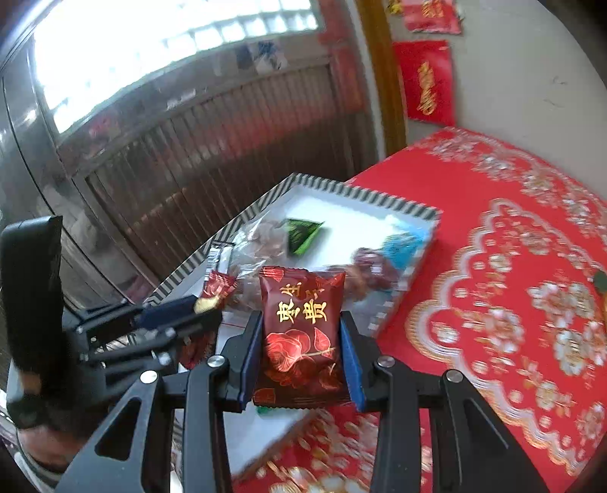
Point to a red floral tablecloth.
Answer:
(511, 303)

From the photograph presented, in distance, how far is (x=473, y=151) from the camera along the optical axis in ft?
1.166

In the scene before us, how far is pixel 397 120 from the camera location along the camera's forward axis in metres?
0.591

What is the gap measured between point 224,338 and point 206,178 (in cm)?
34.8

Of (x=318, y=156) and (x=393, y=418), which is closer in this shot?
(x=393, y=418)

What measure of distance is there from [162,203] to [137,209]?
0.054 metres

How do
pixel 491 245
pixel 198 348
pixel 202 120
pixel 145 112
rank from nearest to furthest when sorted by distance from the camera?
1. pixel 198 348
2. pixel 491 245
3. pixel 145 112
4. pixel 202 120

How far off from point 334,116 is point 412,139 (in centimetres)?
29.5

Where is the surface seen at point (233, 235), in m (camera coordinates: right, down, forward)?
(-0.092, -0.029, 0.308)

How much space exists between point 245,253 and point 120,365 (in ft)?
0.523

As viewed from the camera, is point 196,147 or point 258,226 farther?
point 196,147

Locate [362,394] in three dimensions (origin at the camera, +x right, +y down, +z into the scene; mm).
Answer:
(20, 44, 64)

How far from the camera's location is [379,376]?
0.233 ft

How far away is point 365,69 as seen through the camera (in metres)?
0.476

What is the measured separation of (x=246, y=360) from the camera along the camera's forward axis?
0.079 m

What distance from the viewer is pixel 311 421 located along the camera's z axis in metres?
0.150

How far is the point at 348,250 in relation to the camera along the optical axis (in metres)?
0.259

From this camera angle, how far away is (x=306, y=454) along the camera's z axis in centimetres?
13.0
